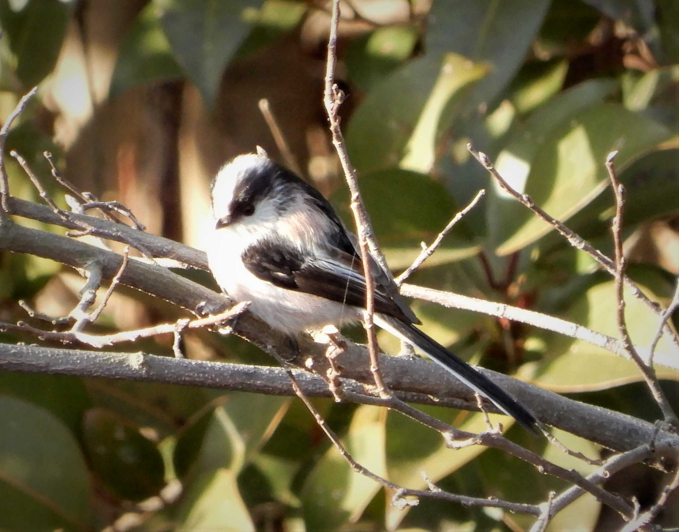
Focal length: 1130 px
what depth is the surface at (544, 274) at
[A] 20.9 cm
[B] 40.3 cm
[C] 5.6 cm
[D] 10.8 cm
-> B
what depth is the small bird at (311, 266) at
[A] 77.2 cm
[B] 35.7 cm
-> B
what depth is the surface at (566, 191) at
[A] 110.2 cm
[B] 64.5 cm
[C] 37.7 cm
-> C
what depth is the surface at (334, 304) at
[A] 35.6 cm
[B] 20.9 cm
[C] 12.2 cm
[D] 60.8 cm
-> A
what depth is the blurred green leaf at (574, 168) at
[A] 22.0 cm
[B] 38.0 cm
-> B
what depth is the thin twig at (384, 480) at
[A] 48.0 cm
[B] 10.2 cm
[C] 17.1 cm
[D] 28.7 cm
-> D
